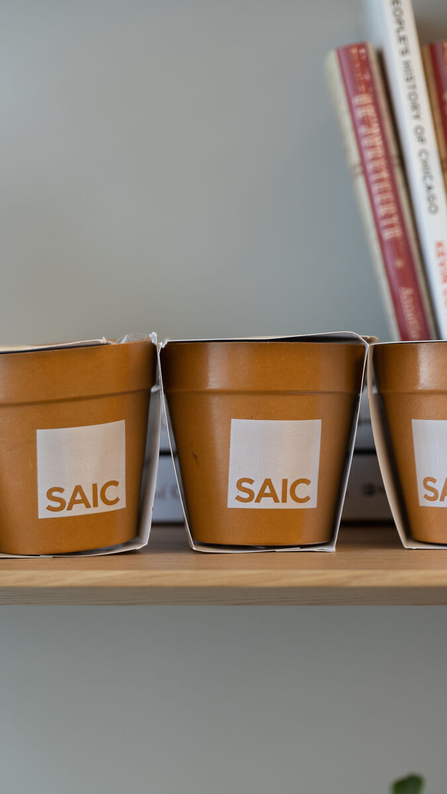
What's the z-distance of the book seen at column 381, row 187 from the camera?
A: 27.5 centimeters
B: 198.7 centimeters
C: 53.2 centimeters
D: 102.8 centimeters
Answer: C
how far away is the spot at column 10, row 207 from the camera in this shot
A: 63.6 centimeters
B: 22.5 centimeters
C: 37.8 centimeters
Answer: A
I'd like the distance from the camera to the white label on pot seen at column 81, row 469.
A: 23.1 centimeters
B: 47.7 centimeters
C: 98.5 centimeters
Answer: B
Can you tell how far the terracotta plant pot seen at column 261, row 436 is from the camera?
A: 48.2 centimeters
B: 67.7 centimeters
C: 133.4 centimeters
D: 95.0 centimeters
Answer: A
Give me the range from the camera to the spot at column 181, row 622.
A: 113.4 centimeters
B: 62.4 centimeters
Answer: B
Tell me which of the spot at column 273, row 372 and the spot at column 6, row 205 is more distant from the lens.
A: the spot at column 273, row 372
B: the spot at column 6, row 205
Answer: B
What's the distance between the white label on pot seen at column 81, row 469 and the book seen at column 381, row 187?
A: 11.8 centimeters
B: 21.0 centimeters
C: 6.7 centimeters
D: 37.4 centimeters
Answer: B
